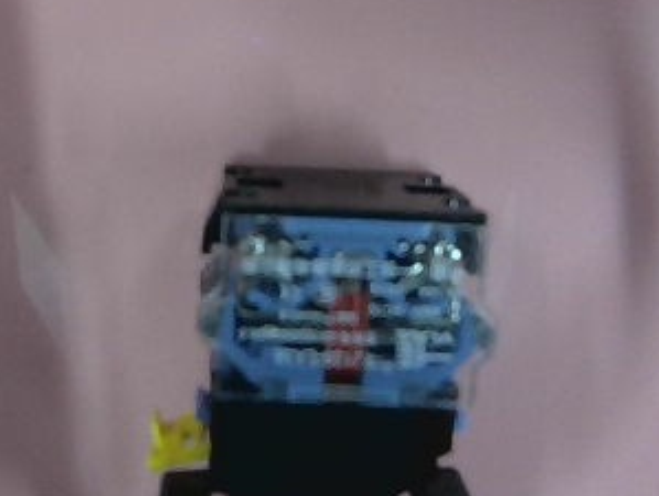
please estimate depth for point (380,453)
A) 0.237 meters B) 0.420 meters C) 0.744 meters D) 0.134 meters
D
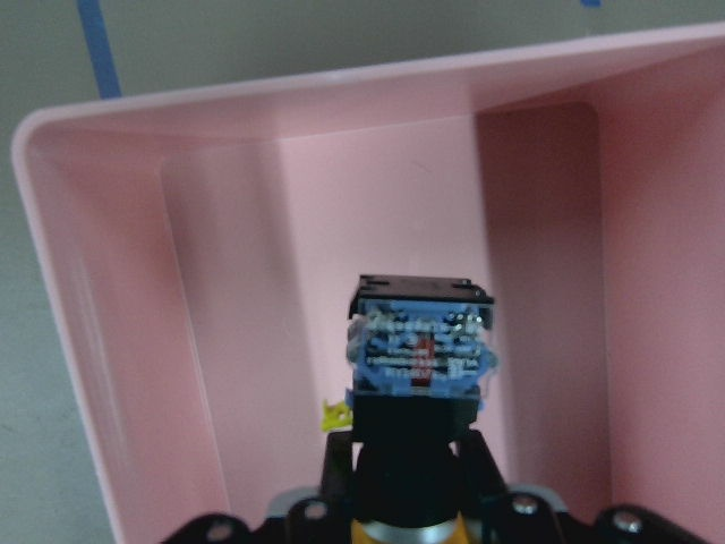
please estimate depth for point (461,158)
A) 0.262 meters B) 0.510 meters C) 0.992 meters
A
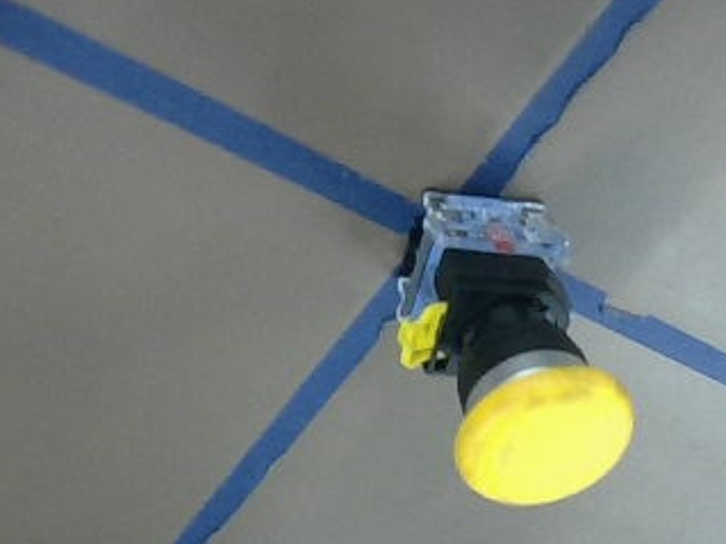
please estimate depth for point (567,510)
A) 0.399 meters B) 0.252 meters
A
